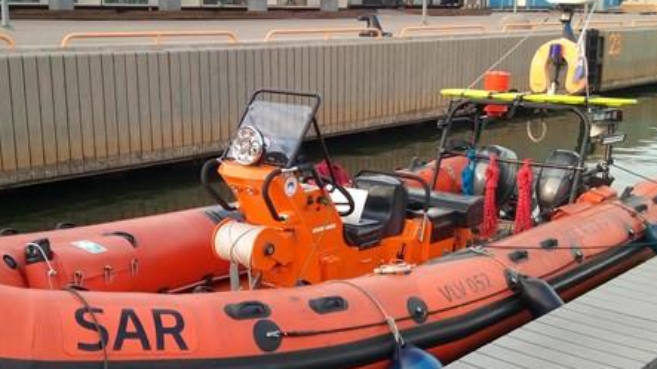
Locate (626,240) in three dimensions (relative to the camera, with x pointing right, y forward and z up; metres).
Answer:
(2.71, 7.41, -0.51)

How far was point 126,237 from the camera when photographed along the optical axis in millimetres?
6181

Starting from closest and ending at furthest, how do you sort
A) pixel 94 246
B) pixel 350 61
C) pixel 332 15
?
pixel 94 246
pixel 350 61
pixel 332 15

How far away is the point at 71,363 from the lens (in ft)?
13.3

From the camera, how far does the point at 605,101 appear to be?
7176mm

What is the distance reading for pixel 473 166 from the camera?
26.4 ft

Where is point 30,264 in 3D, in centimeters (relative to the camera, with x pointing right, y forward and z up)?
(-203, 563, -54)

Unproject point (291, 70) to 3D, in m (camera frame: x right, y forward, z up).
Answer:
(-0.62, 13.84, 1.92)

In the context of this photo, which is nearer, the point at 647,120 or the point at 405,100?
the point at 405,100

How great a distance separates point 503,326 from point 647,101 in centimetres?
1861

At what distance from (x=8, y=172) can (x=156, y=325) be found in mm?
6739

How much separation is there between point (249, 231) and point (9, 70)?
6.25 metres

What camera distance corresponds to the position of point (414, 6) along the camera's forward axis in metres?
35.1

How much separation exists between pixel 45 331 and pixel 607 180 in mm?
5921

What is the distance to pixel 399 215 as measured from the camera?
6.45m

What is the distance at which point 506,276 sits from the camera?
6.07m

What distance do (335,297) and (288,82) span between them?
9002mm

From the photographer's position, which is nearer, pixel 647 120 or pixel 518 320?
pixel 518 320

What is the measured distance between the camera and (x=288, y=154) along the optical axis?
550cm

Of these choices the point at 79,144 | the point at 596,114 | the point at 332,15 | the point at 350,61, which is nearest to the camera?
the point at 596,114

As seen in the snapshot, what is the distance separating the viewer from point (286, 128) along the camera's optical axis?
565 centimetres

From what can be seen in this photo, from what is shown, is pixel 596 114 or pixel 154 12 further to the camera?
pixel 154 12

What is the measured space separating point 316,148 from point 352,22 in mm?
11421
